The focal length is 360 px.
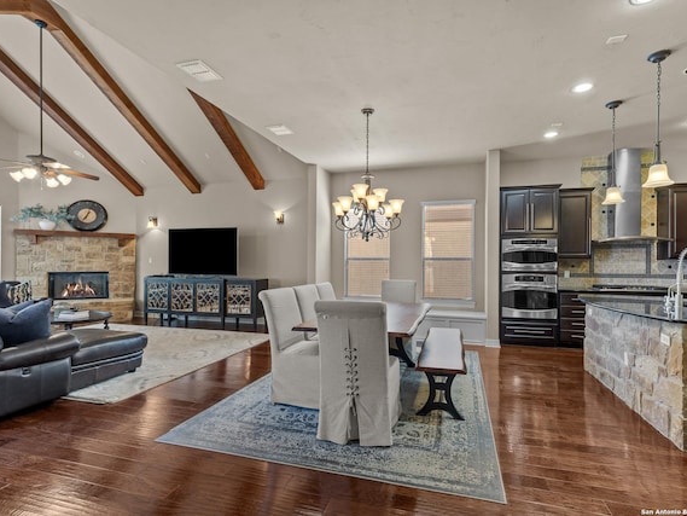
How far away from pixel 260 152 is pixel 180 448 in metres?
5.37

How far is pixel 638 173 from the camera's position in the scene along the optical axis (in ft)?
16.7

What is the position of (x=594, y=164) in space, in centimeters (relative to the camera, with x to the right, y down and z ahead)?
(395, -146, 550)

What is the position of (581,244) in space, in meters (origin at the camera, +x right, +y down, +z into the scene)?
(3.56, -0.20, 5.25)

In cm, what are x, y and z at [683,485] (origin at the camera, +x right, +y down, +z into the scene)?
(199, 133, 203)

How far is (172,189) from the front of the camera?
811 centimetres

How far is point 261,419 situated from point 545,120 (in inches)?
170

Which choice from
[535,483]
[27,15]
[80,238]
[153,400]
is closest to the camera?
[535,483]

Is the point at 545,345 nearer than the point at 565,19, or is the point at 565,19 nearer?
the point at 565,19

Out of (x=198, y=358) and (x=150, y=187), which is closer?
(x=198, y=358)

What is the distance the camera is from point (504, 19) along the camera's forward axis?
2.36 m

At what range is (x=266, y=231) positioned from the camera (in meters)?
7.39

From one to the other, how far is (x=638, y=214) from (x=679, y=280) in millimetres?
2995

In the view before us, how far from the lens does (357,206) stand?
4238mm

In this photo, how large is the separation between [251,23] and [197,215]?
601cm

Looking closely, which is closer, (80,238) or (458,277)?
(458,277)

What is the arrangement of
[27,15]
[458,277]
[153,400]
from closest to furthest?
[153,400] → [27,15] → [458,277]

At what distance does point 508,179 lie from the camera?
5.85 m

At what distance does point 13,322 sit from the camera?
10.5 feet

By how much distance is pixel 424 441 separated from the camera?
2565mm

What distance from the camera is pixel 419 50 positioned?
274 cm

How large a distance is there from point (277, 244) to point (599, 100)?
5.57 metres

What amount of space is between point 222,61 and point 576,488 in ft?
12.7
